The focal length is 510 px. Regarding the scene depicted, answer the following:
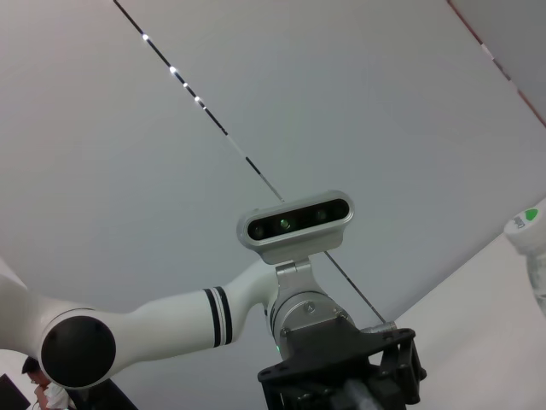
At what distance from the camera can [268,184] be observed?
818 millimetres

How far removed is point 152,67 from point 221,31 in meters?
0.118

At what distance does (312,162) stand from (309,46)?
0.583 ft

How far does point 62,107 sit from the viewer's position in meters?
0.772

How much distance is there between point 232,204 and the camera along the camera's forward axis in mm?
813

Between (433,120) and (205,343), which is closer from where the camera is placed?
(205,343)

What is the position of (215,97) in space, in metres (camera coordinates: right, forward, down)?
(-0.097, 0.795, -0.167)

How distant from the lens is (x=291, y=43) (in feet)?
2.607

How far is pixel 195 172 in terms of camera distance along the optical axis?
802 mm

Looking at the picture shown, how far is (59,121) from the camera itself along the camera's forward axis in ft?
2.538

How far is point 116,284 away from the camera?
0.808 m

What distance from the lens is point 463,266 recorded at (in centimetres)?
83.6

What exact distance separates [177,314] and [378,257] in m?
0.454

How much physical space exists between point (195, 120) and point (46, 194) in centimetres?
25.0

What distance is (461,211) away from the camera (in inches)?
33.09

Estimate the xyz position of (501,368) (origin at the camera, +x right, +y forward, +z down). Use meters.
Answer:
(0.237, 0.556, 0.173)

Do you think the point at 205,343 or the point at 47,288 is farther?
the point at 47,288

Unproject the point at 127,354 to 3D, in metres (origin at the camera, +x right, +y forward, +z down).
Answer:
(-0.128, 0.439, 0.124)

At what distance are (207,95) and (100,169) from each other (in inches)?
7.79

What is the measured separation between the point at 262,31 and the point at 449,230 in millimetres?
432
